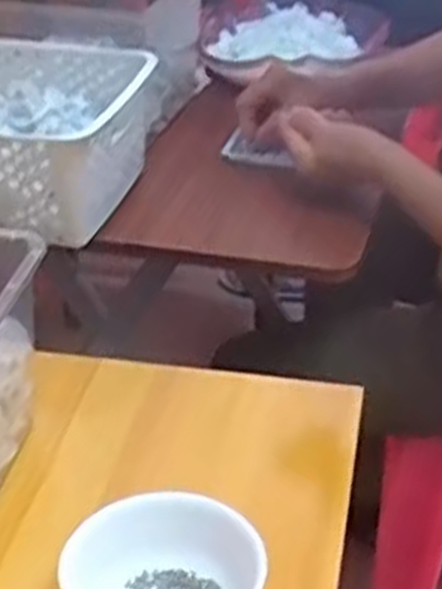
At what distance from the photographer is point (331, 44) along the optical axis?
120.5 cm

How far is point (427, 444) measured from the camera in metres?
0.951

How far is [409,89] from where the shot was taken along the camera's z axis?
97.9 centimetres

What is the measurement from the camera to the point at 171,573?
56.8 cm

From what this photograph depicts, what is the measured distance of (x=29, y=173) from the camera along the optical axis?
32.70 inches

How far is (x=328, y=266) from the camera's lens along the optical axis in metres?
0.841

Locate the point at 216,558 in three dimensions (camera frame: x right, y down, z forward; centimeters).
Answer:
(-0.3, 15.7, 54.9)

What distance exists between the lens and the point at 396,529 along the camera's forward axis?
3.332 feet

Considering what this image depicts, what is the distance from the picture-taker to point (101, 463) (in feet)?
2.559

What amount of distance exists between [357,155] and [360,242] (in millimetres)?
90

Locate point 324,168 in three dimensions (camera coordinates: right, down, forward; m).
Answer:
(0.097, -0.115, 0.922)

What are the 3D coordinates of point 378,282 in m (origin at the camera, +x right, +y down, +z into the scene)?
(0.193, -0.012, 1.185)

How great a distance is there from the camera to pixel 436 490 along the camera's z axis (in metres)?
0.978
